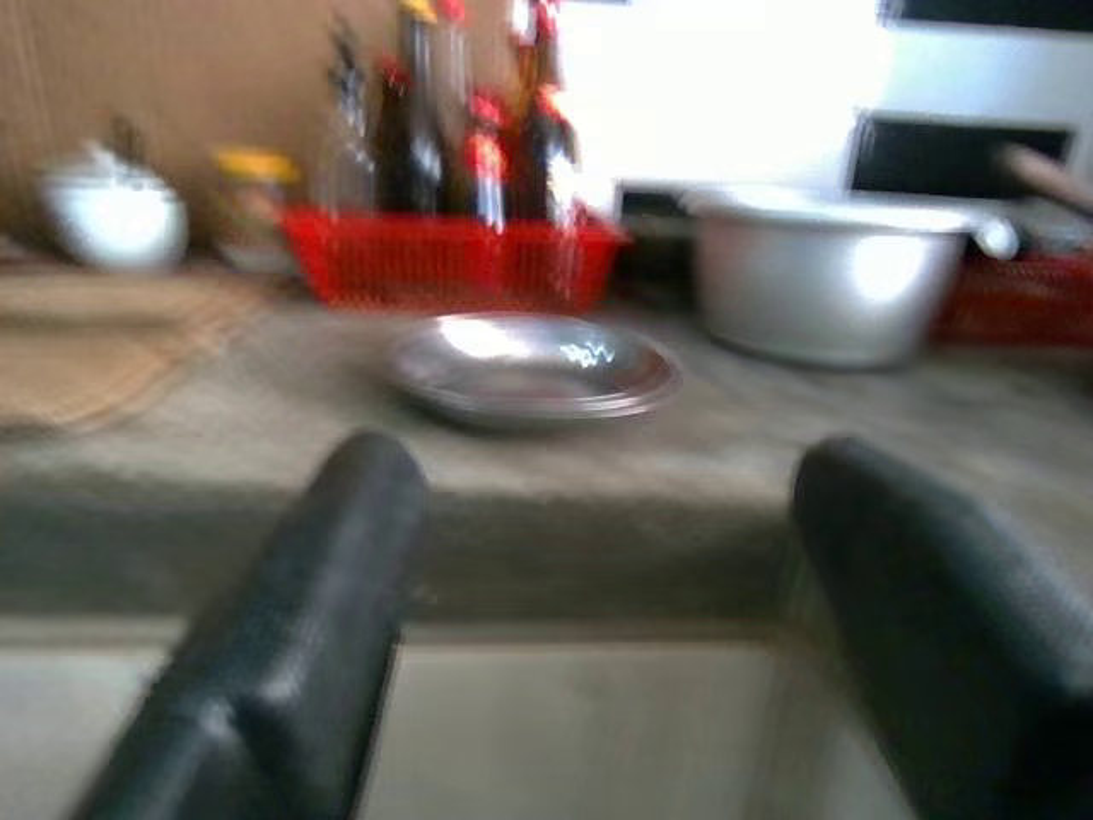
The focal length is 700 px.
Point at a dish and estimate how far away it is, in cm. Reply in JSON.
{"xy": [531, 368], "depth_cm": 49.6}
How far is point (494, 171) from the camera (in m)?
0.64
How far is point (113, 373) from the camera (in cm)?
42.9
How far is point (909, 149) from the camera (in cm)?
85.2
